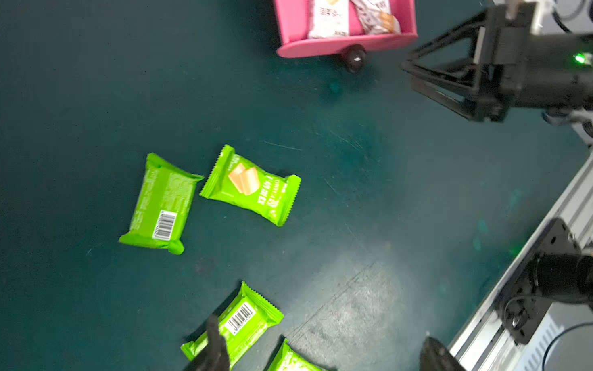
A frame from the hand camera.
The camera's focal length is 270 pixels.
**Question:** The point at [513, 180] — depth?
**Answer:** 0.393 metres.

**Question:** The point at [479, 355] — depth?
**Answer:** 0.321 metres.

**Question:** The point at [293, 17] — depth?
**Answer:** 0.294 metres.

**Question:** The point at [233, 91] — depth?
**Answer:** 0.319 metres.

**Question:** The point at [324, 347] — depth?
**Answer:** 0.283 metres.

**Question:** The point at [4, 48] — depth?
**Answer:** 0.279 metres.

